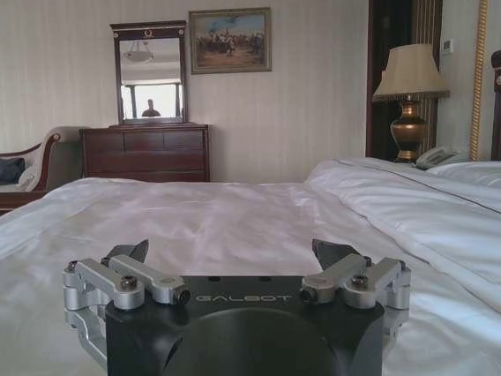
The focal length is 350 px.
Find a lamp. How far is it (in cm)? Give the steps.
Pixel: (411, 78)
Edges: (394, 138), (429, 45)
Size in the image = √((429 - 394)² + (138 - 45)²) = 99 px
True size ≈ 58.9 cm
Distance from the camera = focal length · true size / size in the image = 350 · 58.9 / 99 = 208.2 cm
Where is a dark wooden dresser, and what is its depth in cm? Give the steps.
Pixel: (149, 153)
Edges: (83, 152), (208, 152)
Size in the image = 208 - 83 = 125 px
True size ≈ 113.6 cm
Distance from the camera = focal length · true size / size in the image = 350 · 113.6 / 125 = 318.1 cm
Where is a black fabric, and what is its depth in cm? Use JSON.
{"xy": [2, 170], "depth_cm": 308.6}
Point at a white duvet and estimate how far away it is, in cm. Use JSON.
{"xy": [2, 327], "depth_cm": 46.9}
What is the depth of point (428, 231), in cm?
67.1
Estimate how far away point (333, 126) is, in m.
3.48
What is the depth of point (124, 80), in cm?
346.1
